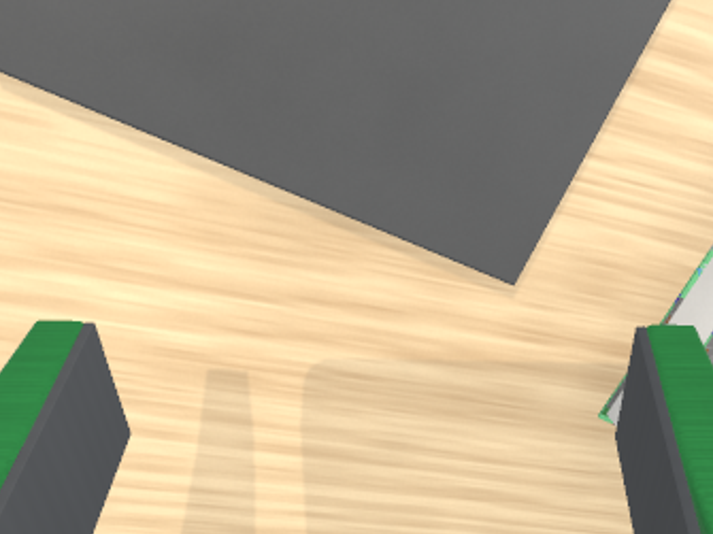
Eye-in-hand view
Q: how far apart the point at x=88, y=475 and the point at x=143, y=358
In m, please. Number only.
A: 0.099
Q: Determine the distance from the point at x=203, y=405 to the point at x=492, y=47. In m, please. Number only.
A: 0.113
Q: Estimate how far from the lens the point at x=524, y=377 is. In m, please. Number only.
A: 0.226
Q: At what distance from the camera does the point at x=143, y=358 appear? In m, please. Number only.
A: 0.209
